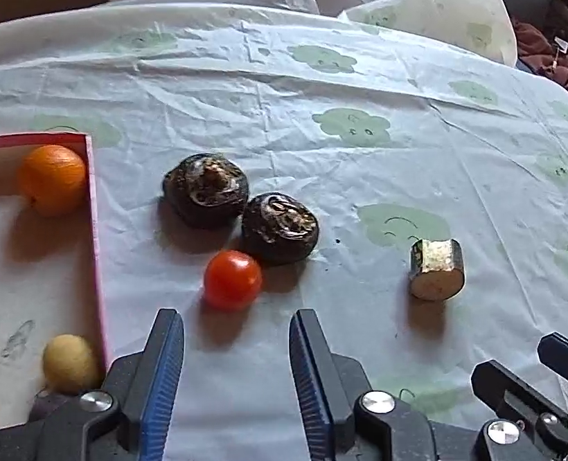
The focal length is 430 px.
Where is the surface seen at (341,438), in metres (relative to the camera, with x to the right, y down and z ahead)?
(0.012, 0.040, 0.074)

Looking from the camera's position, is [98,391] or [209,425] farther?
[209,425]

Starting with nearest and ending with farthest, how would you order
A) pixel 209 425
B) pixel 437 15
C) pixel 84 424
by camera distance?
pixel 84 424 < pixel 209 425 < pixel 437 15

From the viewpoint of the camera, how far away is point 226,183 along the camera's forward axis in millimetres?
232

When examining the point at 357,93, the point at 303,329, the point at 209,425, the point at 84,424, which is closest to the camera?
the point at 84,424

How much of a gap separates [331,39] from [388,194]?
20.3 cm

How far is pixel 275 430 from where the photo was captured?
0.181 meters

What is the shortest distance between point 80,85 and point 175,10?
0.133 m

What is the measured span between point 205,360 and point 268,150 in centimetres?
15.3

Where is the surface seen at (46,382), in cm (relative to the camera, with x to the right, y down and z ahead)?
(-10.4, 7.0, 16.0)

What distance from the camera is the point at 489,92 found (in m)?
0.434

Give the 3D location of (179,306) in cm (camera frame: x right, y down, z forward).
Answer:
(-5.2, 3.8, 20.7)

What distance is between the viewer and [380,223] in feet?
0.903

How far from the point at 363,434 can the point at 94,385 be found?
0.404 ft

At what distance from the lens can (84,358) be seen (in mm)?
155

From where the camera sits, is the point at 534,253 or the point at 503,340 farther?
the point at 534,253

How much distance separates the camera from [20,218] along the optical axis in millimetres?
204

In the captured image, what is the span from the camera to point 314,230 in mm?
235

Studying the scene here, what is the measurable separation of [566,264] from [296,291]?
0.244 m

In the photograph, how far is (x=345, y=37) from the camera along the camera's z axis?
41.7 cm

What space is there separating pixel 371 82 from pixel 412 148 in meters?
0.083

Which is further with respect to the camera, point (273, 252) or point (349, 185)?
point (349, 185)

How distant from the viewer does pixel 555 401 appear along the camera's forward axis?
0.220 m
